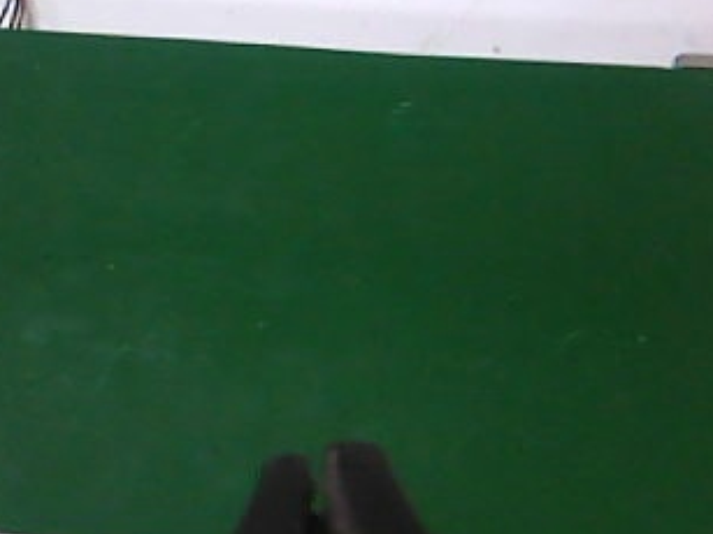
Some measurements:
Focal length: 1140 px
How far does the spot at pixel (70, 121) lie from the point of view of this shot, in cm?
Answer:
31.6
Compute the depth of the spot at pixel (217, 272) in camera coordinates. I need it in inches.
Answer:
11.5
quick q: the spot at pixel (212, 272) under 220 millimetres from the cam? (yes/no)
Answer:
No.
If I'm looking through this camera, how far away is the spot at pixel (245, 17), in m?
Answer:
0.422
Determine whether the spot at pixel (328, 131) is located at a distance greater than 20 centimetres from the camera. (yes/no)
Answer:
Yes.
